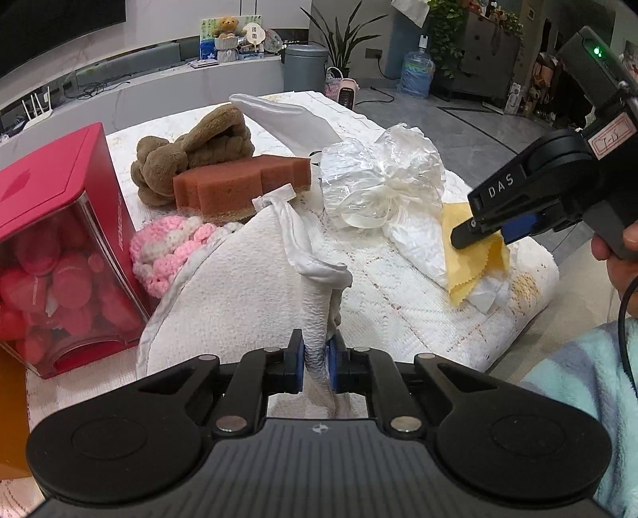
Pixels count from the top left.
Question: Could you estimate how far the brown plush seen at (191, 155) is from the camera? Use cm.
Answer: 25

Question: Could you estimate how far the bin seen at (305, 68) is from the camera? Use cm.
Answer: 136

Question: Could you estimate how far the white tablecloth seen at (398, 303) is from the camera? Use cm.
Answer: 22

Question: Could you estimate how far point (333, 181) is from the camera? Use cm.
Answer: 22

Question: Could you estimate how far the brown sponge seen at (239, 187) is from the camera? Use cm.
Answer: 21

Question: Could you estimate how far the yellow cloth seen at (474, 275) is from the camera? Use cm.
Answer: 21

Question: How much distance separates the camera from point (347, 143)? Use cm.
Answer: 24

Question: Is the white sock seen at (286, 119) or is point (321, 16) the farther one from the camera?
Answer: point (321, 16)

